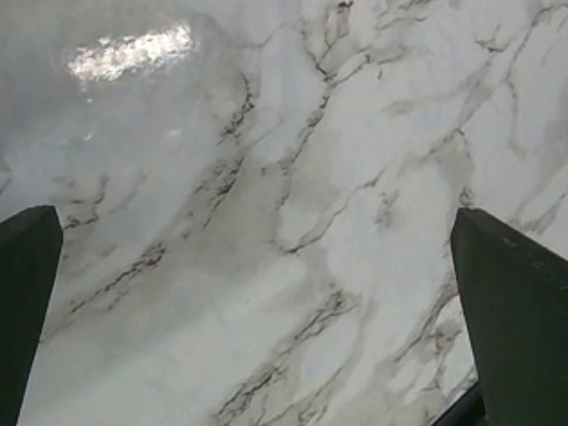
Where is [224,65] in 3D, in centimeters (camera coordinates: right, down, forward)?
(-1.7, -4.2, 20.0)

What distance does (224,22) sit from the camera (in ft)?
0.639

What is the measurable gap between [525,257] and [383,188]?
0.163m

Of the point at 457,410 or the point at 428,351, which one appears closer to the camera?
the point at 428,351

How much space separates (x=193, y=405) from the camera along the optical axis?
23.9 centimetres

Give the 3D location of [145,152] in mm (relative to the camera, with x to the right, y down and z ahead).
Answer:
(-38, -17, 191)

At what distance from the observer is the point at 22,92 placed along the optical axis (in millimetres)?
161

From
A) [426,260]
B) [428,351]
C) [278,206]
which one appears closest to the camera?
[278,206]

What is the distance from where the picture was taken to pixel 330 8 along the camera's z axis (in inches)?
8.79

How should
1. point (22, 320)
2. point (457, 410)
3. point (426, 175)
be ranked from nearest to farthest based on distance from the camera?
point (22, 320), point (426, 175), point (457, 410)

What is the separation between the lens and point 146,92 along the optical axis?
7.27 inches

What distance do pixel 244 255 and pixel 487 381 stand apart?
114 mm

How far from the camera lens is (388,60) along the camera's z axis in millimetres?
253

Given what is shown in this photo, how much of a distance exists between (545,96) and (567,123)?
0.128ft

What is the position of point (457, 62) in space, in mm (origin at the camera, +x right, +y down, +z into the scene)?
(71, -62, 286)

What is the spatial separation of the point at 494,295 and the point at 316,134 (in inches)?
4.85

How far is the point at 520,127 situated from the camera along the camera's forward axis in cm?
34.4

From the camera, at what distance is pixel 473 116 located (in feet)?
1.014

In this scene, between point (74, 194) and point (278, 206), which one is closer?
point (74, 194)

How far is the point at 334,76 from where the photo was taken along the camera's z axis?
0.235m

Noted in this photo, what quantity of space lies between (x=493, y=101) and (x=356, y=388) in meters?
0.140

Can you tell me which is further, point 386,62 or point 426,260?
point 426,260

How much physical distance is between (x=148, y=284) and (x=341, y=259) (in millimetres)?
89
